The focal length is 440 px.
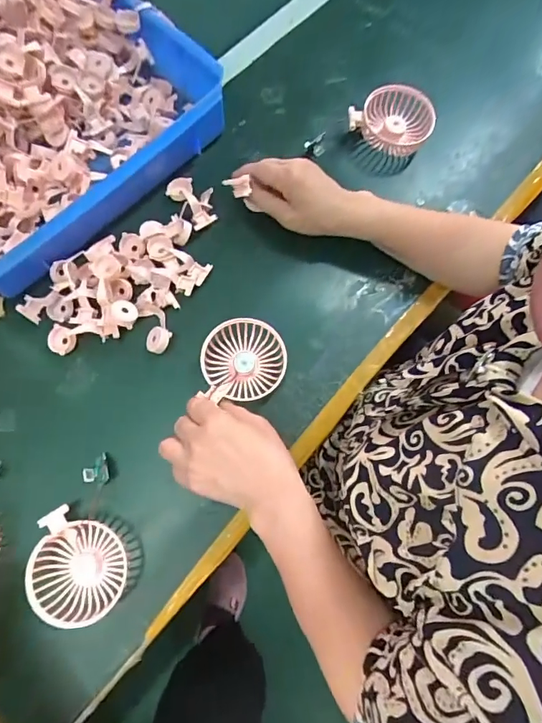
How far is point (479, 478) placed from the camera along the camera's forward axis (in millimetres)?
237

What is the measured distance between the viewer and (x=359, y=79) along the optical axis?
2.029ft

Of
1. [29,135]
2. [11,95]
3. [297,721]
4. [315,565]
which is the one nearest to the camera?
[315,565]

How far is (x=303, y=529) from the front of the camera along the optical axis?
1.219 ft

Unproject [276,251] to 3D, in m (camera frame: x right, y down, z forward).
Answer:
(0.006, -0.129, 0.517)

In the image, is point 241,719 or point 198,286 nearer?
point 198,286

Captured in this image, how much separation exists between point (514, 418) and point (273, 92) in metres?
0.510

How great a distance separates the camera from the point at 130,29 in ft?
1.749

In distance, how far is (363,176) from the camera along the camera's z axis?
56.3cm

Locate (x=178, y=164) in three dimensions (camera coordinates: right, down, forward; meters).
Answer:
(-0.113, -0.240, 0.540)

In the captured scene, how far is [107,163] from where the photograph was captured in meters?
0.540

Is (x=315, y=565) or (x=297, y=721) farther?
(x=297, y=721)

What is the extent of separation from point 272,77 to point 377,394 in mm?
441

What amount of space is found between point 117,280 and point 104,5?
0.339m

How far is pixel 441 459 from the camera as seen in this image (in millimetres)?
273

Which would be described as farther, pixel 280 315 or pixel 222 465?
pixel 280 315

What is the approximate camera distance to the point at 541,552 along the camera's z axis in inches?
7.79

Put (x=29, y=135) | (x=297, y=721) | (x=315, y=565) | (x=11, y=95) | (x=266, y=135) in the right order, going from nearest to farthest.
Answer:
(x=315, y=565), (x=11, y=95), (x=29, y=135), (x=266, y=135), (x=297, y=721)

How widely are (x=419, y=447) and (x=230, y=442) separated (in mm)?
155

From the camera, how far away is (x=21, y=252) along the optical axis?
447 millimetres

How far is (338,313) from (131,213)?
0.270m

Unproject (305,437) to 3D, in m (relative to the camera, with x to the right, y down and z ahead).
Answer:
(0.037, 0.081, 0.476)

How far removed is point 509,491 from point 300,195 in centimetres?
37.1
